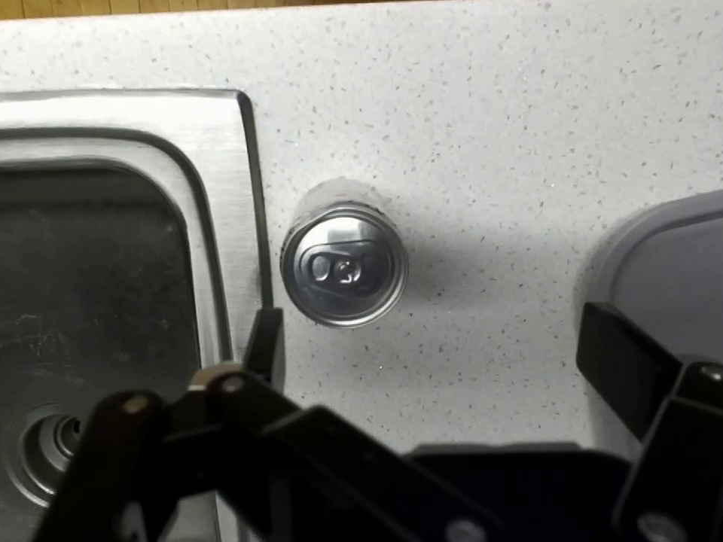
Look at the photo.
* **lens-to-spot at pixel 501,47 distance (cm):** 31
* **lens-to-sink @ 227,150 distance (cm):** 32
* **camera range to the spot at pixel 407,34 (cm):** 31
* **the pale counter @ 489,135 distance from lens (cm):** 33
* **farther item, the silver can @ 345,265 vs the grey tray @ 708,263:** grey tray
